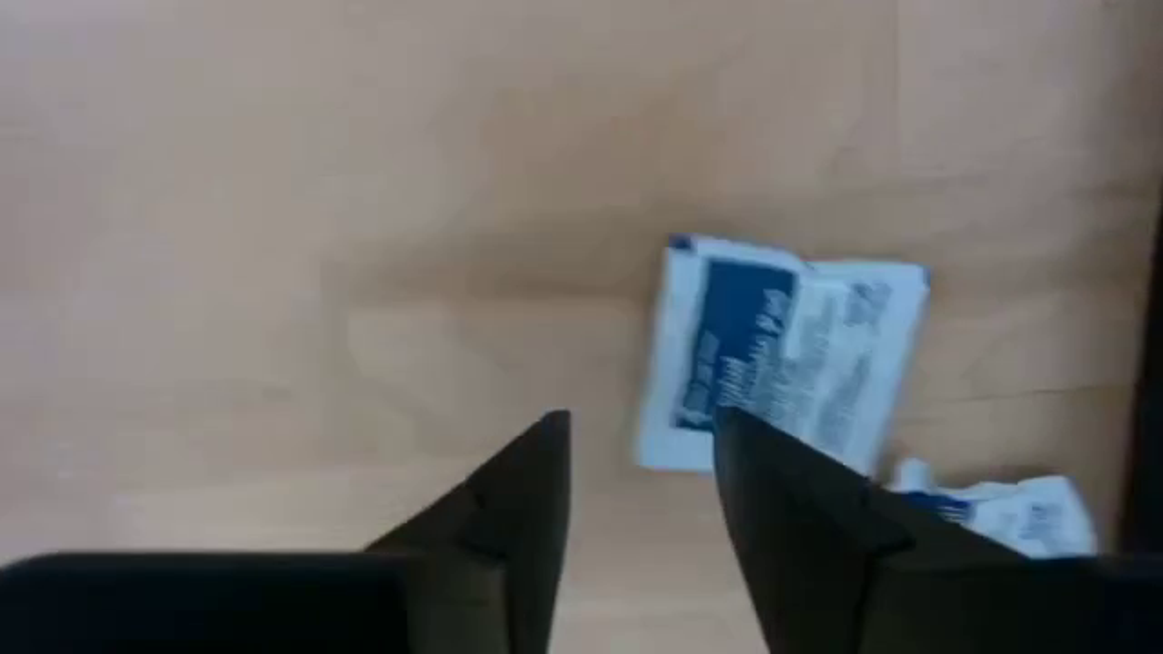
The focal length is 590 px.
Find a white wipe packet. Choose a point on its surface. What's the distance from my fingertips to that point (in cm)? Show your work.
Where the fingertips would meet: at (641, 431), depth: about 10.9 cm
White wipe packet: at (785, 333), depth: about 11.2 cm
Ahead = object depth - fingertip depth = 11.2 - 10.9 = 0.3 cm
Right of the fingertips: about 2.8 cm
Down from the fingertips: about -1.8 cm
Total distance = sqrt(ahead^2 + right^2 + down^2) = sqrt(0.3^2 + 2.8^2 + (-1.8)^2) = 3.3 cm
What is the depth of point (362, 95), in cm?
10.4
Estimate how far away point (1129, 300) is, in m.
0.108
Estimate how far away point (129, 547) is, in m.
0.137
